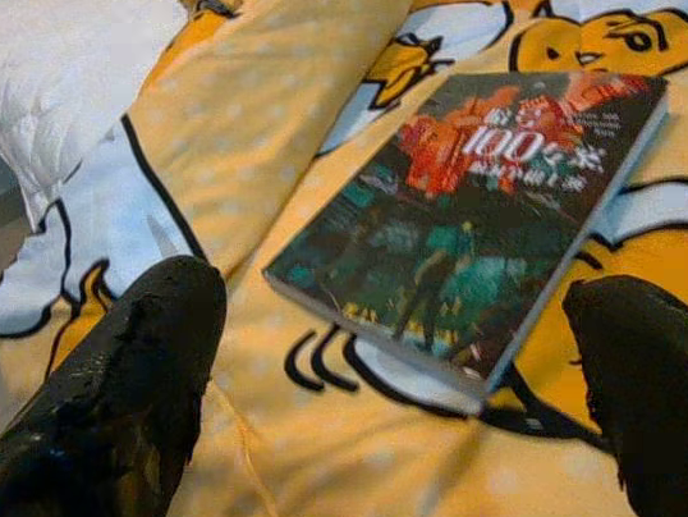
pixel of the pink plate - pink plate not visible
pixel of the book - (x=480, y=216)
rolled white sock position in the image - not found
